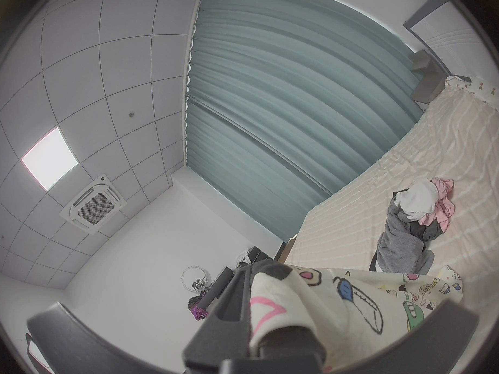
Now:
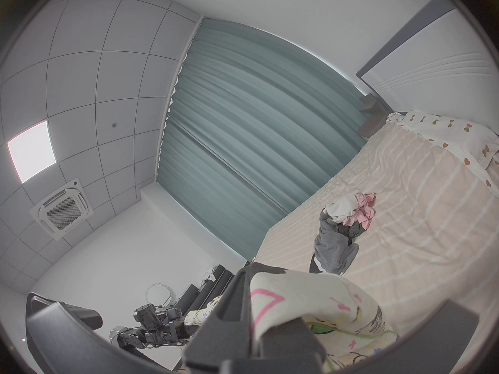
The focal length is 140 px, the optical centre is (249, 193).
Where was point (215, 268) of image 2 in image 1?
[250, 250]
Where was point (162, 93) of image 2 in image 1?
[177, 72]
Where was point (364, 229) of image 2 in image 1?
[442, 232]
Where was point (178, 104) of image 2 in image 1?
[197, 81]
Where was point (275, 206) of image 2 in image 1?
[317, 187]
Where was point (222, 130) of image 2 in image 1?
[249, 102]
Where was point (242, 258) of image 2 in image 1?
[279, 239]
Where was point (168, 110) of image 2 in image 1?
[187, 89]
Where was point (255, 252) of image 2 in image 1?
[291, 234]
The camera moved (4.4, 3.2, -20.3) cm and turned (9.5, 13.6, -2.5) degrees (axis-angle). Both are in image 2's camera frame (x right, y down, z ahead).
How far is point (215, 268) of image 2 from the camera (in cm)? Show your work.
In image 1: (250, 250)
Lens distortion: too large to triangulate
Depth by eye ≈ 259.2 cm
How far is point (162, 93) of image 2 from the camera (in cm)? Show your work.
In image 1: (177, 72)
Lens distortion: too large to triangulate
Depth by eye ≈ 167.3 cm
